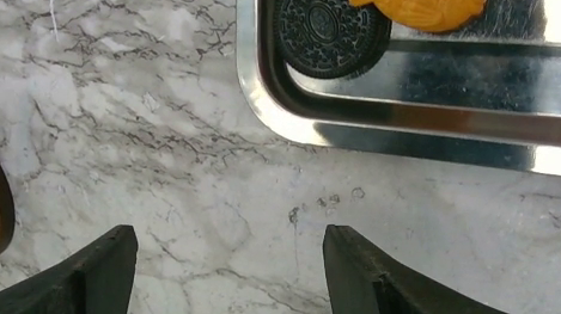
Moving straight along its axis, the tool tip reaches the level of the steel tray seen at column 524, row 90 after 5 centimeters.
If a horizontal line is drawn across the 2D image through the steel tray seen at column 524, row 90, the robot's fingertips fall below it.
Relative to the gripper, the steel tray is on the right.
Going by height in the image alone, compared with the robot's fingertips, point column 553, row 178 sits higher.
